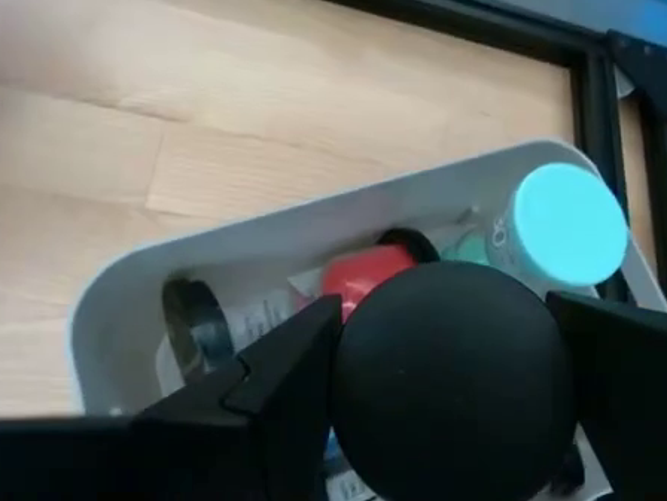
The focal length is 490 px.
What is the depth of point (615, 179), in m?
0.284
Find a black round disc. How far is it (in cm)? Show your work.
Position in the image: (454, 413)
Edges: (332, 383), (570, 383)
Apparent size = 570 - 332 = 238 px
True size ≈ 4.3 cm
Distance = focal length × true size / apparent size = 490 × 4.3 / 238 = 8.9 cm
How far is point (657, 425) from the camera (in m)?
0.067
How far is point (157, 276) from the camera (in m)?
0.151
